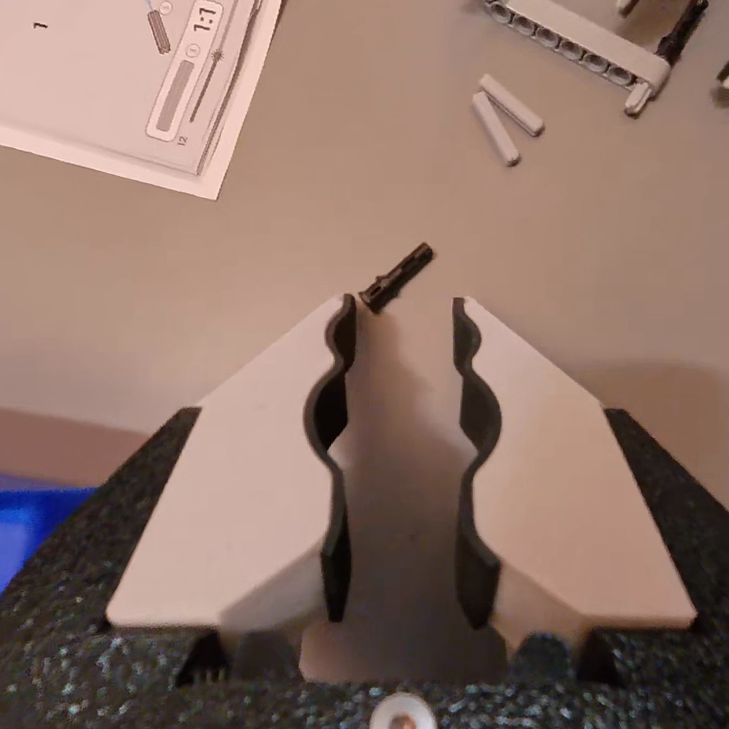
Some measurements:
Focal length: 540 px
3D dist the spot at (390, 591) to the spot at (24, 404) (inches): 4.7
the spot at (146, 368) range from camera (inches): 6.5
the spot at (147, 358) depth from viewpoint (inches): 6.5
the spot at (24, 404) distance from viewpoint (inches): 6.6
